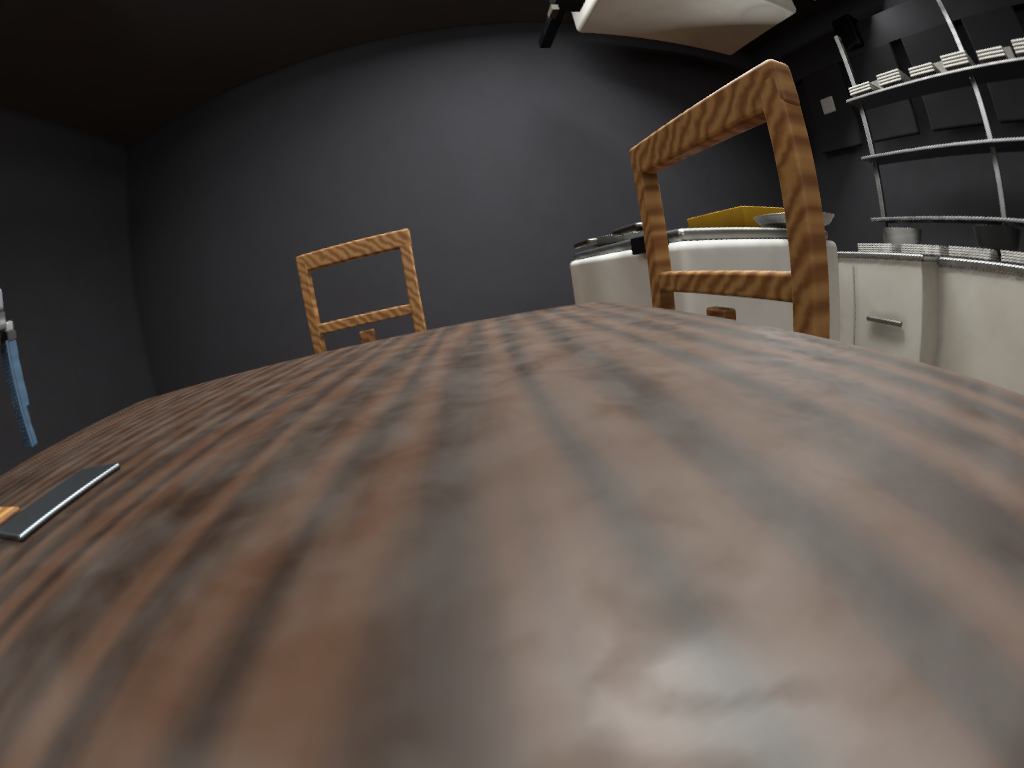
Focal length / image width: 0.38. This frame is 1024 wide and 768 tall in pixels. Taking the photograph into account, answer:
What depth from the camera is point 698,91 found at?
2.86m

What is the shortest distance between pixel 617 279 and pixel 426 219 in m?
2.20

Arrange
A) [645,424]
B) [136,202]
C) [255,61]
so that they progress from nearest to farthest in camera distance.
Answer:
1. [645,424]
2. [255,61]
3. [136,202]

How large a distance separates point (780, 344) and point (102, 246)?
4661 mm

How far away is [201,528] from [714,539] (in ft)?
0.59

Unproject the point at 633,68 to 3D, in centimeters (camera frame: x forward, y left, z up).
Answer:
(274.9, -117.0, 303.7)

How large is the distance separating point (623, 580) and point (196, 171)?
14.294 feet

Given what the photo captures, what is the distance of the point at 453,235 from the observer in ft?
9.80

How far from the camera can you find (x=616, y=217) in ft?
10.22

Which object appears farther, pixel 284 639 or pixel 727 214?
pixel 727 214

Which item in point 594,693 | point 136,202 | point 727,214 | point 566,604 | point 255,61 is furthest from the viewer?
point 136,202

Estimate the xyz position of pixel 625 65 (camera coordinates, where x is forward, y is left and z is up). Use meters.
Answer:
(2.734, -1.087, 3.050)

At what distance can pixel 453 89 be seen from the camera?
8.689ft

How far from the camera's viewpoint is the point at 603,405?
185 millimetres

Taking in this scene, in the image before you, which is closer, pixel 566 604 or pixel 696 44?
pixel 566 604

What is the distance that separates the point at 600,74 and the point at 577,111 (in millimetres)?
524

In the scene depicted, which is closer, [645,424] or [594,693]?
[594,693]

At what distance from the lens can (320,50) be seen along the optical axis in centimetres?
227.4

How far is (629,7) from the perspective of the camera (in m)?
1.79

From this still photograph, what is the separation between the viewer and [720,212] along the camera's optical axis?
48.97 inches

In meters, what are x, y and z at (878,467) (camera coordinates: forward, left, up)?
(0.083, -0.117, -0.027)

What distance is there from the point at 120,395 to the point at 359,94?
3519 millimetres

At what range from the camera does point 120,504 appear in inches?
5.25
